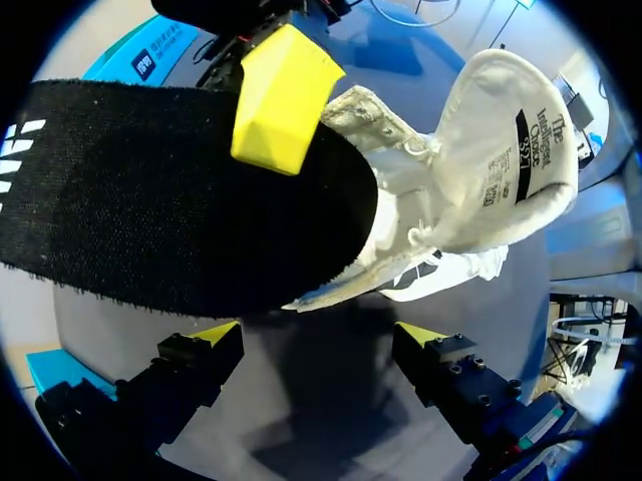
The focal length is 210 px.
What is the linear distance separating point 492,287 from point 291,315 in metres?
0.22

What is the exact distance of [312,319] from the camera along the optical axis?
0.569ft

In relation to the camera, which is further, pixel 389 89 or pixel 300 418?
pixel 389 89

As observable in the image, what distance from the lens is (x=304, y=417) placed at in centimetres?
15.7

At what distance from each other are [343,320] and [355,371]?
2.04 inches

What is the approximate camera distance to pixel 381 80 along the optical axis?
0.22 meters

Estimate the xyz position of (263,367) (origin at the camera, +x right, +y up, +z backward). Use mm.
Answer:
(-50, -111, -165)

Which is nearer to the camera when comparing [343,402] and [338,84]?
[343,402]

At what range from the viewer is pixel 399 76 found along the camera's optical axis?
8.88 inches

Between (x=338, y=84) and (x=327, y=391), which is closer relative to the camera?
(x=327, y=391)

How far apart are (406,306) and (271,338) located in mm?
124

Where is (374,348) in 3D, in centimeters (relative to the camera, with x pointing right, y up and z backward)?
(5.0, -9.2, -17.0)

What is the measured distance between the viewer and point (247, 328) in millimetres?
171

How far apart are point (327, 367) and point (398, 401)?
88 mm

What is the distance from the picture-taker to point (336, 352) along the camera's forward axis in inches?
6.65

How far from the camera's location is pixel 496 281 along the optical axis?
179 mm

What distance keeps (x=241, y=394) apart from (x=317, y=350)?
9.2cm

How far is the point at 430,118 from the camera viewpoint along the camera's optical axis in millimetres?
212

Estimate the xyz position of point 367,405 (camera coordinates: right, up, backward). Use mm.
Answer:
(47, -156, -160)

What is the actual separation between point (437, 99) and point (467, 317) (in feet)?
0.96

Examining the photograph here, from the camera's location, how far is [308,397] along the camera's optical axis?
0.528 feet
